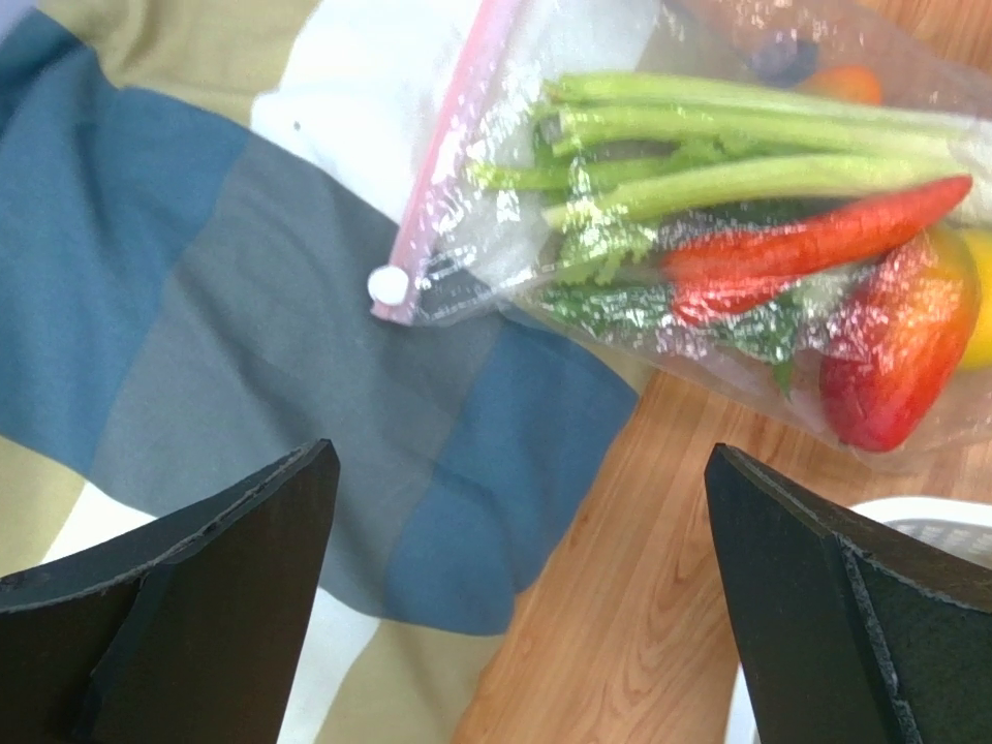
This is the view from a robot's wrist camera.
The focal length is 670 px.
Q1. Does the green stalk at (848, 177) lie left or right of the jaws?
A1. right

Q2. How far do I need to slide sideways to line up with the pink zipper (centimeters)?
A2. left by 1.7

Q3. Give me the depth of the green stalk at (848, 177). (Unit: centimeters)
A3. 30.3

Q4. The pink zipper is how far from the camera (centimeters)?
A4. 30.7

